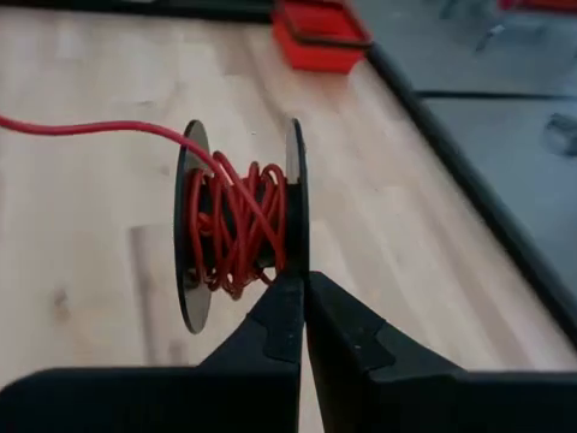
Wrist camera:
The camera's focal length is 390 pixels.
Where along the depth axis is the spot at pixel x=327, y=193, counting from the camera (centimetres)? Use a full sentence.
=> The depth of the spot at pixel x=327, y=193 is 39.5 cm.
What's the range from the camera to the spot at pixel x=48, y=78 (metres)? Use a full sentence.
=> The depth of the spot at pixel x=48, y=78 is 0.382 m.
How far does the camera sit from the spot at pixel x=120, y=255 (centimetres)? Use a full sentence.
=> The distance from the camera to the spot at pixel x=120, y=255 is 29.3 cm.
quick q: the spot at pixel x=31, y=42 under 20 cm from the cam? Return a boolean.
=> false
